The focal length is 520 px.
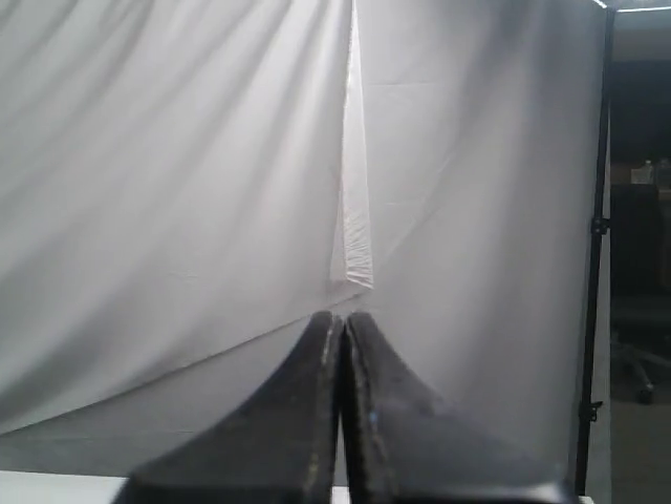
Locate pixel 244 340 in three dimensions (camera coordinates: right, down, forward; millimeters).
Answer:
(-208, 253, 1189)

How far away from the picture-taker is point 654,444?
2.288 metres

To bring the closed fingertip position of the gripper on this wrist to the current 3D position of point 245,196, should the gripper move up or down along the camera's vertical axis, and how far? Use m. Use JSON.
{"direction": "up", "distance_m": 0.108}

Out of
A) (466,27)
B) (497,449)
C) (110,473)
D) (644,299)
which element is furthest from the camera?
(644,299)

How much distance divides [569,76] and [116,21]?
37.99 inches

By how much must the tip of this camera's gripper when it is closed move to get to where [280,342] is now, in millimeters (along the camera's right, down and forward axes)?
(-130, 229, 1091)

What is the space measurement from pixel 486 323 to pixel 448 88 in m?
0.523

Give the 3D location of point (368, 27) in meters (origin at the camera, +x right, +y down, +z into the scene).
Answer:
(0.070, -0.424, 1.087)

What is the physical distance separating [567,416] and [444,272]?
428 mm

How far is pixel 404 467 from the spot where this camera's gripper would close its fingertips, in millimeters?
65

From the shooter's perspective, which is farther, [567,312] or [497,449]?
[567,312]

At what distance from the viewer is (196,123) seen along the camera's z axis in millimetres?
1123

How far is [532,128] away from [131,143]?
0.864 meters

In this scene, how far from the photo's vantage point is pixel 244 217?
1.147 meters

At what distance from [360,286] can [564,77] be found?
24.47 inches

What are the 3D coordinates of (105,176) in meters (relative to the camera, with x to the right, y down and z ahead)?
(-0.505, -0.117, 1.142)

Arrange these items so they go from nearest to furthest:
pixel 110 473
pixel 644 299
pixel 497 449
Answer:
pixel 497 449 → pixel 110 473 → pixel 644 299

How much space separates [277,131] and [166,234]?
1.113ft

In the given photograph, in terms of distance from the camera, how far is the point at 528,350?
116.3 centimetres

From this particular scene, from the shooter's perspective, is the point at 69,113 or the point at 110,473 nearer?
the point at 69,113

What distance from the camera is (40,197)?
1.149m

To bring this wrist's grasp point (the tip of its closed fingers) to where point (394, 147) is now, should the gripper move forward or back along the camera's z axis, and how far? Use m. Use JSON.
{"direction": "forward", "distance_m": 0.999}

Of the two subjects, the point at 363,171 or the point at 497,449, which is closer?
the point at 497,449

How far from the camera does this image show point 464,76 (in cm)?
109.7

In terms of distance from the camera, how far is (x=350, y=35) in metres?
1.092

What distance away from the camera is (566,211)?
112.3 centimetres

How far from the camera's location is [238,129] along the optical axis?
3.680 ft
